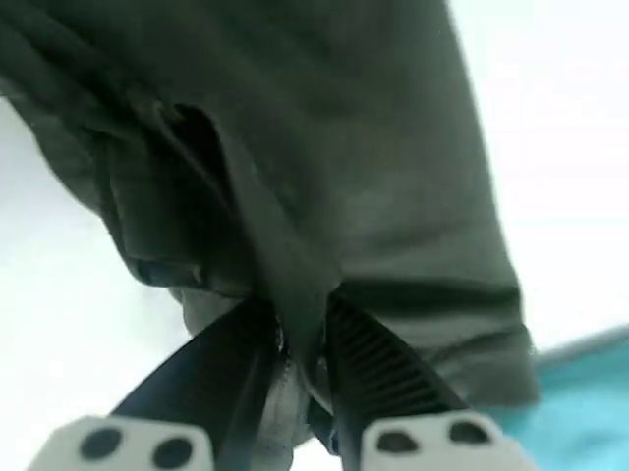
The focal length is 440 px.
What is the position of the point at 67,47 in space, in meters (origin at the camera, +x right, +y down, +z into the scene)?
(-0.073, -0.053, 0.125)

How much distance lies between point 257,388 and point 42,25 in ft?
0.376

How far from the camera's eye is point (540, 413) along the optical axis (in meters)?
0.178

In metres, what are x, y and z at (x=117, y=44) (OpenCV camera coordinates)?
(-0.059, -0.054, 0.126)

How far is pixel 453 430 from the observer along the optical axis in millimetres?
76

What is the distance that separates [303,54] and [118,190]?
0.231 feet

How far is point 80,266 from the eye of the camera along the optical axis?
149 mm

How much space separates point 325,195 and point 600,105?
0.106 m

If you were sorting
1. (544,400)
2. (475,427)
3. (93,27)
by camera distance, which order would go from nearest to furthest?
(475,427)
(93,27)
(544,400)

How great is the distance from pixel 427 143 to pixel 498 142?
30 millimetres

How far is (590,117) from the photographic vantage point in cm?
16.1

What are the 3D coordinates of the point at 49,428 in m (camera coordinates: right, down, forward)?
(-0.103, 0.072, 0.166)

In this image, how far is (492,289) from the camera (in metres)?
0.169

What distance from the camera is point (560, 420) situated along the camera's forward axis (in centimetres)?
17.8

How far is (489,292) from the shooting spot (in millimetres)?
169

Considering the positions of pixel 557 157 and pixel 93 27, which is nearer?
pixel 93 27

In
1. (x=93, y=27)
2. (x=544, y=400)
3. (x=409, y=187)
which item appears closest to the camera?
(x=93, y=27)

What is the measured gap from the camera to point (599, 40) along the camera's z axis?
154 millimetres

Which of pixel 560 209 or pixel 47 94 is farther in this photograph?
pixel 560 209

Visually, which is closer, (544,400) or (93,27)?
(93,27)

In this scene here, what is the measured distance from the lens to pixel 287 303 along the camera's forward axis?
135 millimetres

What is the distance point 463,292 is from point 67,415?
154mm

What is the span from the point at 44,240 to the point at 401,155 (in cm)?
12.0
